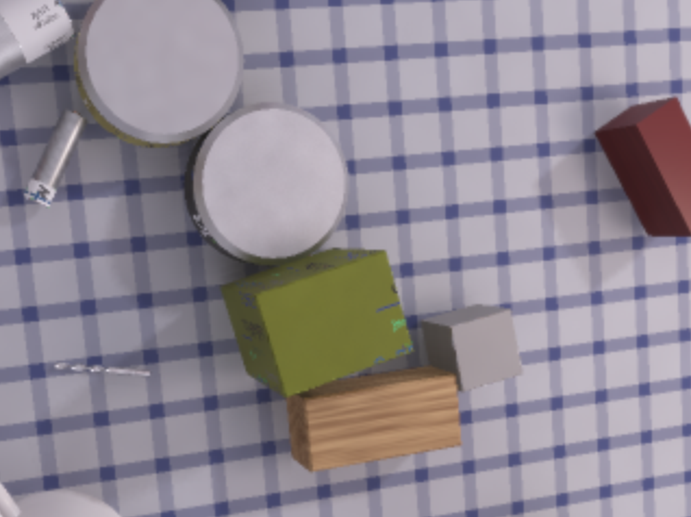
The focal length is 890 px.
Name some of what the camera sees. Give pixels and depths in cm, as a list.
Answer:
- box [318, 318]: 43.5 cm
- can [266, 185]: 46.7 cm
- block [374, 418]: 49.2 cm
- battery [55, 157]: 44.8 cm

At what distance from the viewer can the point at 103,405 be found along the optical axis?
1.553 feet

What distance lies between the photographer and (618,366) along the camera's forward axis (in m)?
0.59

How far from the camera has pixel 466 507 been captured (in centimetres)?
55.4

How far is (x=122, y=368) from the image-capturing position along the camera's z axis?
0.47 m

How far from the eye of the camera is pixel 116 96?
0.44m

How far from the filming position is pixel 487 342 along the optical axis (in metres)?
0.51

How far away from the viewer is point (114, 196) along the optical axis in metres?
0.47
